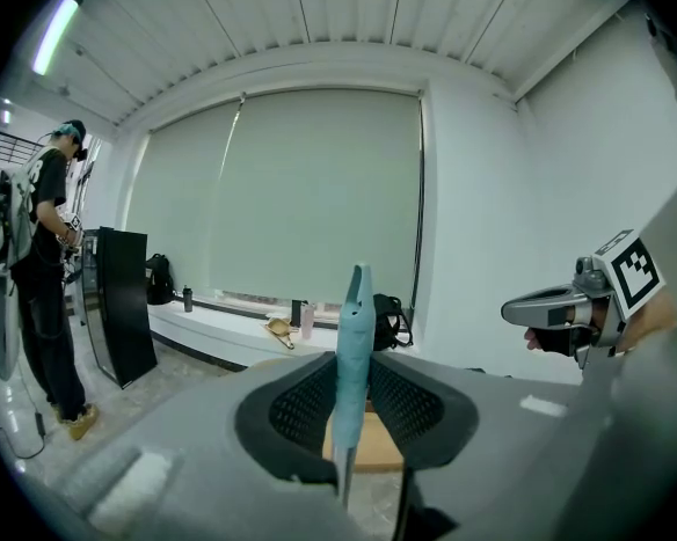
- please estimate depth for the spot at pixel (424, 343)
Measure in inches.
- 40.7 in.
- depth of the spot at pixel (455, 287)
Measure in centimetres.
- 99.6 cm.
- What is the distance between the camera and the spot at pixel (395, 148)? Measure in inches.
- 46.5 in.
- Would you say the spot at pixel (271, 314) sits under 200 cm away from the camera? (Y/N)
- Y.
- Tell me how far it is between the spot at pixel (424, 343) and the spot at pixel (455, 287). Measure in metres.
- 0.418 m.
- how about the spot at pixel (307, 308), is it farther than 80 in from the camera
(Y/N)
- N.
